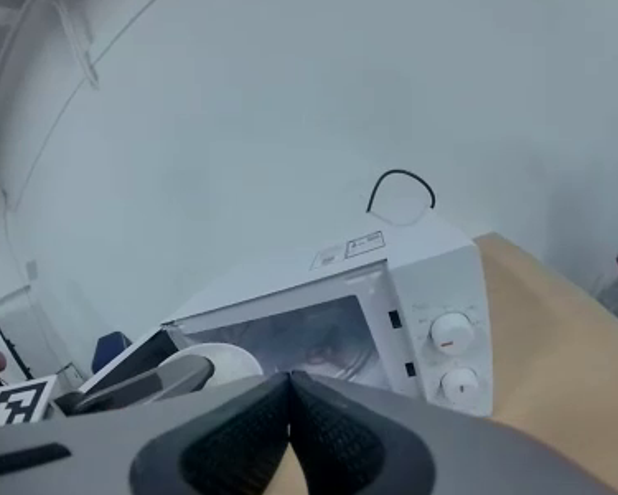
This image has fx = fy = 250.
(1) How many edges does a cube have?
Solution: 12 edges
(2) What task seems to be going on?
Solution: Using a microwave with a gripper
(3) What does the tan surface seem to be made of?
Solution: Wood or a wood-like board
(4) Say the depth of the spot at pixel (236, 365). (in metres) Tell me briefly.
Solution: 0.202 metres.
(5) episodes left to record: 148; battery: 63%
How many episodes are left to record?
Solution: 148 episodes
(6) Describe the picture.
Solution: A gripper is in front of an open white microwave with two dials, which sits on a tan surface against a pale wall.
